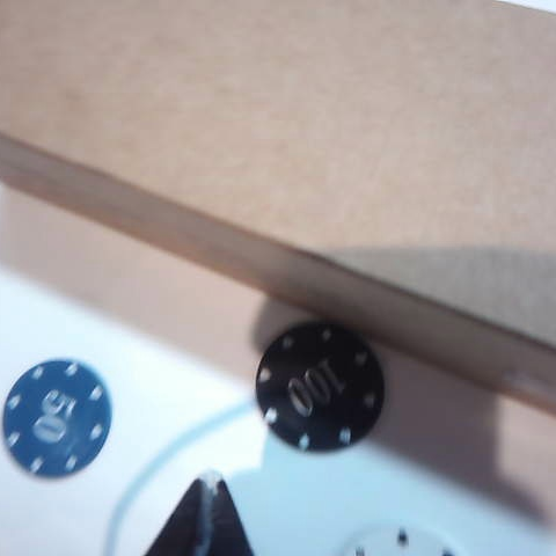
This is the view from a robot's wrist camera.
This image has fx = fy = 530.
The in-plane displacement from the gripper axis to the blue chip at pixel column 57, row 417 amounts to 5.9 cm left and 5.0 cm down.
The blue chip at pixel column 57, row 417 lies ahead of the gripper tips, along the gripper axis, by 6.2 cm.
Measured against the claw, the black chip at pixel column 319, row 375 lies right.
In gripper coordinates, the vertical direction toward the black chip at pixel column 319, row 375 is down.
